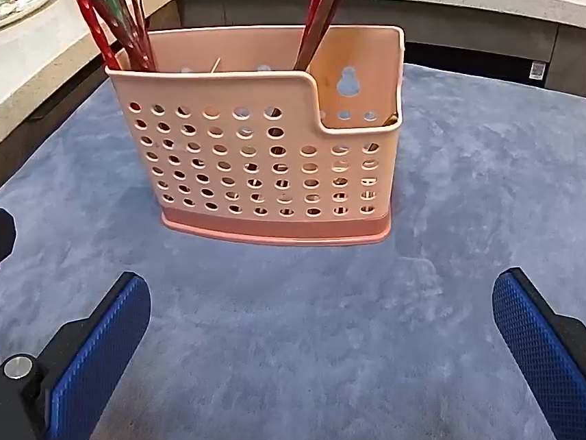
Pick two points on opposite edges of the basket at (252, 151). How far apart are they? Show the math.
Physical size ≈ 15.9 cm
Edges: (255, 27), (255, 242)
Apparent size = 242 − 27 = 215 px
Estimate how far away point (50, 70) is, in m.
0.468
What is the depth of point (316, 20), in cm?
24.7
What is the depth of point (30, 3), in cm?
70.6
